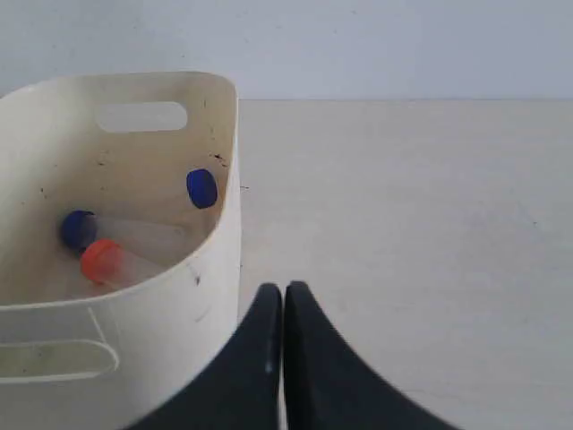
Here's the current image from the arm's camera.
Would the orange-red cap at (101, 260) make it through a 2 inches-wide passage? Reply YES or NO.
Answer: YES
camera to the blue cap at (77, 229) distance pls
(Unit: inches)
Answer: 15.4 inches
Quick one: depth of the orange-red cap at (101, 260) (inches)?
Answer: 14.2 inches
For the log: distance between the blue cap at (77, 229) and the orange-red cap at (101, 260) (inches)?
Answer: 2.0 inches
